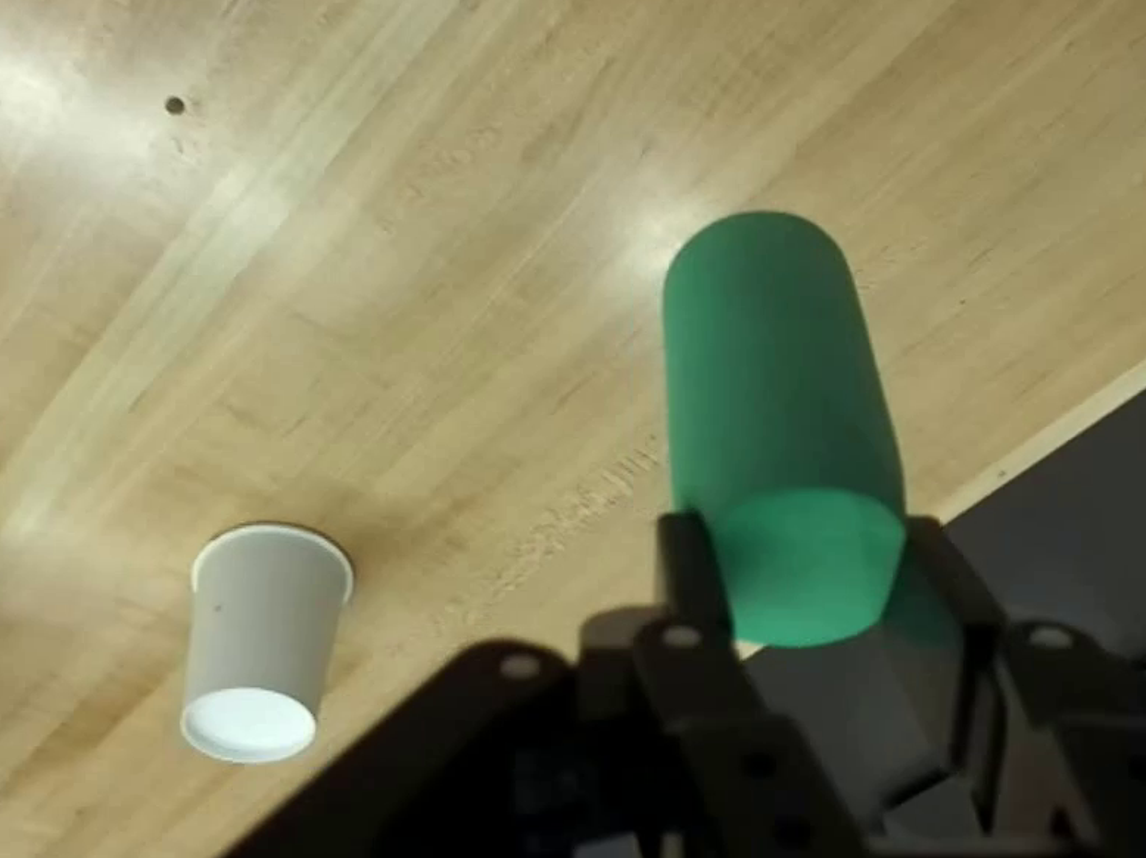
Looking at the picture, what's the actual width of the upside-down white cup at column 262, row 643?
6.5 cm

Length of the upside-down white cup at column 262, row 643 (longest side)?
11.2 cm

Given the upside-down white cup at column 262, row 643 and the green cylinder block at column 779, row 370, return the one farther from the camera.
the upside-down white cup

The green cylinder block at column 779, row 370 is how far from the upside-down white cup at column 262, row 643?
37.2 cm

